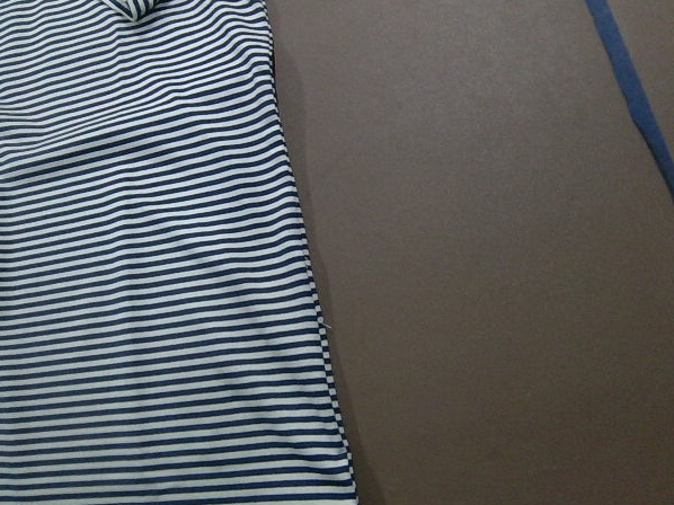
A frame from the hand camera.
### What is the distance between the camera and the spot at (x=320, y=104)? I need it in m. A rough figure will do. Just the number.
0.30

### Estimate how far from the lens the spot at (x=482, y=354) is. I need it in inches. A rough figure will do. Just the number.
10

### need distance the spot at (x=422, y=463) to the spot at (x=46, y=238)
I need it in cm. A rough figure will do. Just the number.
26

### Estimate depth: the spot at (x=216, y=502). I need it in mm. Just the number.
269

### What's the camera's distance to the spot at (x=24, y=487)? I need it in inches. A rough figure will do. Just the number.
12

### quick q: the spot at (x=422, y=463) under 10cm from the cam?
No

